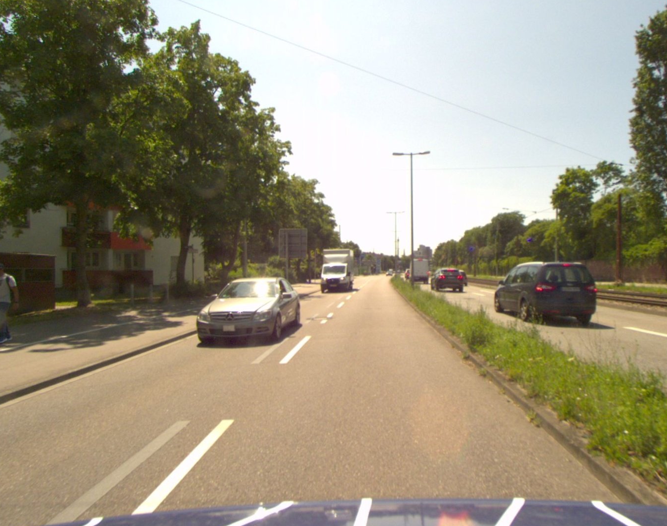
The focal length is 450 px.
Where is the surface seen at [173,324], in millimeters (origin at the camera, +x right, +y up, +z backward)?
(-4755, -1894, -13980)

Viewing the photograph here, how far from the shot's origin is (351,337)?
1106 cm

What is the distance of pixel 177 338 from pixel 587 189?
162ft

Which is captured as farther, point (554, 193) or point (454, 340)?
point (554, 193)

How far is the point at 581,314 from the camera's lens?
1024cm

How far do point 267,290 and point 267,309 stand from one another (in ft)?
5.05

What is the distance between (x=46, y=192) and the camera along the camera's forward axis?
15256 millimetres

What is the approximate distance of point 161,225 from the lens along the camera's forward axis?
2355 centimetres

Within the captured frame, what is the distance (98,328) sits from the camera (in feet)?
43.3

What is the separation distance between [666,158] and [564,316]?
99.3ft

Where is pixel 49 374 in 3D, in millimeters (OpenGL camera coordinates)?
(-4562, -1827, -7621)

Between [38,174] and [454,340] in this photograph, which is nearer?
[454,340]

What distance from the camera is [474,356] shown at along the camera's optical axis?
24.4 feet

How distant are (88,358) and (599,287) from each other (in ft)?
39.2

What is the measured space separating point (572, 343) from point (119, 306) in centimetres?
1880

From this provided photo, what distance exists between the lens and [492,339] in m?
8.06

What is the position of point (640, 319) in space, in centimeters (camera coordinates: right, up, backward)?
(1093, -200, -1510)

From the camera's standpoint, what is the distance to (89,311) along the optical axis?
17.2 meters

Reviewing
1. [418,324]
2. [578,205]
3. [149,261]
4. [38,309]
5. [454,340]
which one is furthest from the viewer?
[578,205]

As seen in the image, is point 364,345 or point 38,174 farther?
point 38,174

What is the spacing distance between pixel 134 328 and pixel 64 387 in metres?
6.31

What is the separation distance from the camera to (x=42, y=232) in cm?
2945

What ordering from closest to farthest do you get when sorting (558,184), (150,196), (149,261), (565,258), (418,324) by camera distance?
(418,324)
(150,196)
(149,261)
(558,184)
(565,258)
